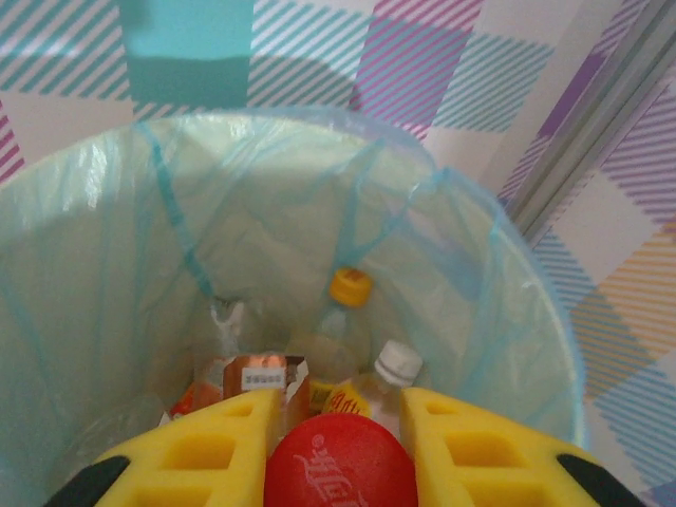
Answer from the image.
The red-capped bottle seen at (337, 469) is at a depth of 0.067 meters.
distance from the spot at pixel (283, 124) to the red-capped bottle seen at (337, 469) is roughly 0.226 meters
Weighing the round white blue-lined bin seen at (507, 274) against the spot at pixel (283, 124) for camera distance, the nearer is the round white blue-lined bin seen at (507, 274).
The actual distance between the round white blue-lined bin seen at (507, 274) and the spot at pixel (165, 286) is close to 0.232 meters.
